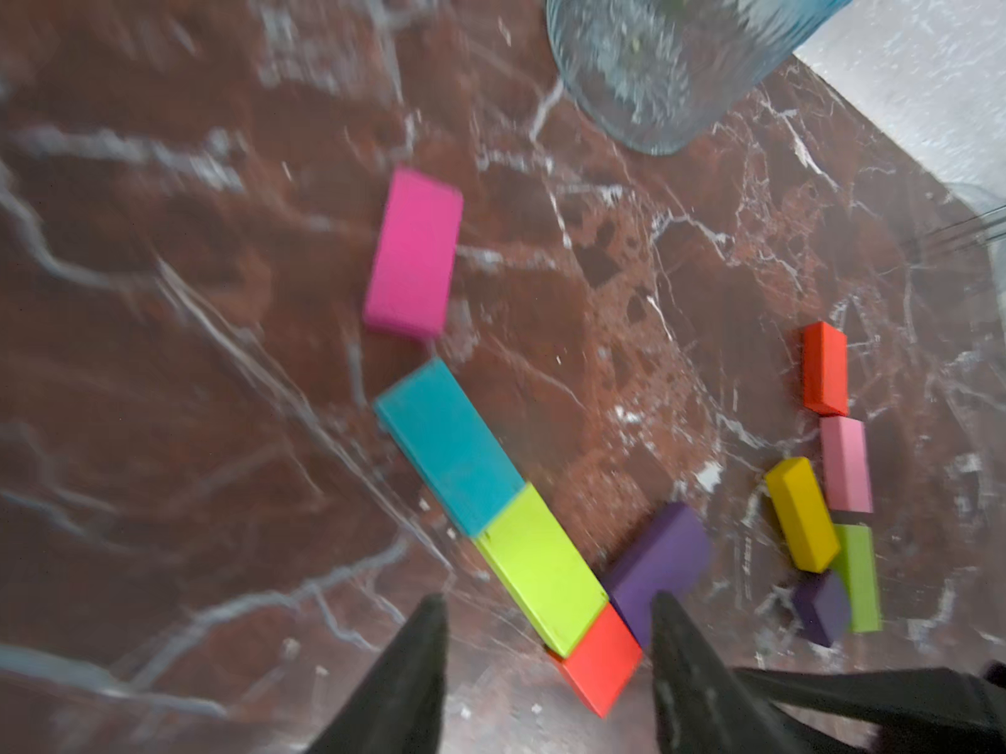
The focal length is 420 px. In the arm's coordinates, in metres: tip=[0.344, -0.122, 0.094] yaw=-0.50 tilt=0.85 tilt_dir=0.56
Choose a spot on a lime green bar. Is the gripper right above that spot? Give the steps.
Lime green bar: pixel (532, 556)
Where the gripper would land: (444, 562)
Gap right in the image: about 0.032 m
Gap up in the image: about 0.002 m
Image right, in the arm's axes = (cos(yaw), sin(yaw)) = (cos(-0.50), sin(-0.50)) = (0.878, -0.479)
Image up, in the arm's axes = (-sin(yaw), cos(yaw)) = (0.479, 0.878)
Move = gap right * image right + gap up * image up = 0.032 * (0.878, -0.479) + 0.002 * (0.479, 0.878) = (0.029, -0.014) m
Goal = tip + move = (0.344, -0.122) + (0.029, -0.014) = (0.373, -0.136) m
Distance to move = sqrt(0.029^2 + (-0.014)^2) = 0.032 m
Lined up (within 0.02 m)? 0.032 >= 0.02, so no
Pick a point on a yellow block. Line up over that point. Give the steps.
Yellow block: pixel (792, 485)
Where the gripper would land: (444, 562)
Gap right in the image: about 0.208 m
Gap up in the image: about 0.027 m
Image right, in the arm's axes = (cos(yaw), sin(yaw)) = (cos(-0.50), sin(-0.50)) = (0.878, -0.479)
Image up, in the arm's axes = (-sin(yaw), cos(yaw)) = (0.479, 0.878)
Move = gap right * image right + gap up * image up = 0.208 * (0.878, -0.479) + 0.027 * (0.479, 0.878) = (0.196, -0.076) m
Goal = tip + move = (0.344, -0.122) + (0.196, -0.076) = (0.540, -0.198) m
Distance to move = sqrt(0.196^2 + (-0.076)^2) = 0.210 m
Lined up already (within 0.02 m)? 0.210 >= 0.02, so no
